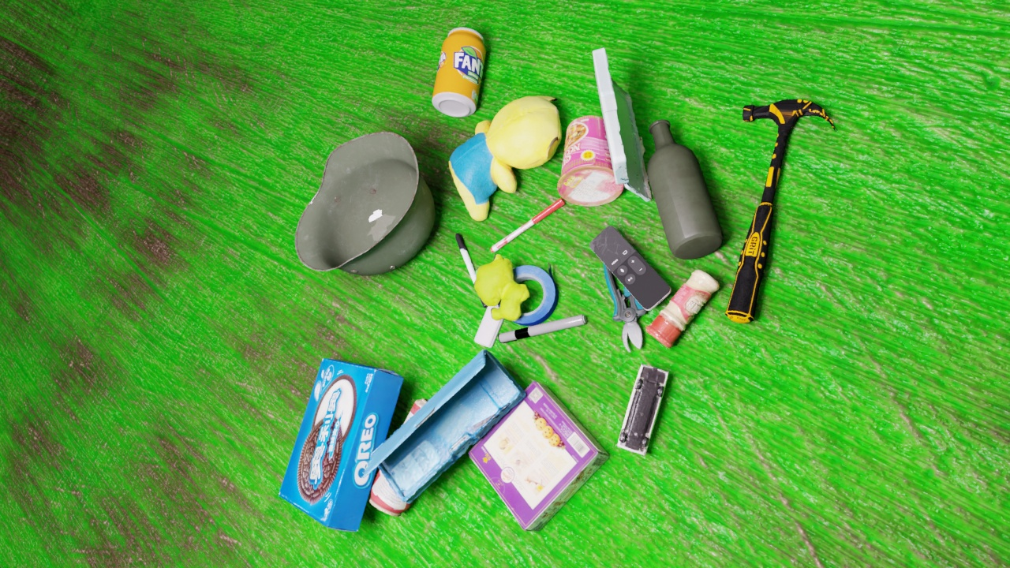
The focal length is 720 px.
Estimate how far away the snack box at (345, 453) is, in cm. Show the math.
Endpoints: (369, 366), (319, 522)
Physical size ≈ 25.6 cm
Size in pixels = √((369 − 319)² + (522 − 366)²) = 164 px
Depth = focal length × physical size / size in pixels = 720 × 25.6 / 164 = 112.4 cm
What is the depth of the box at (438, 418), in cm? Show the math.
Endpoints: (388, 482), (507, 371)
Physical size ≈ 22.3 cm
Size in pixels = √((507 − 388)² + (482 − 371)²) = 163 px
Depth = focal length × physical size / size in pixels = 720 × 22.3 / 163 = 98.5 cm
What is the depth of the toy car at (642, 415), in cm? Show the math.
Endpoints: (655, 367), (630, 451)
Physical size ≈ 11.4 cm
Size in pixels = √((655 − 630)² + (451 − 367)²) = 88 px
Depth = focal length × physical size / size in pixels = 720 × 11.4 / 88 = 93.3 cm
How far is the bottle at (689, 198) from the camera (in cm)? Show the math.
Endpoints: (655, 121), (701, 257)
Physical size ≈ 19.9 cm
Size in pixels = √((701 − 655)² + (257 − 121)²) = 144 px
Depth = focal length × physical size / size in pixels = 720 × 19.9 / 144 = 99.5 cm
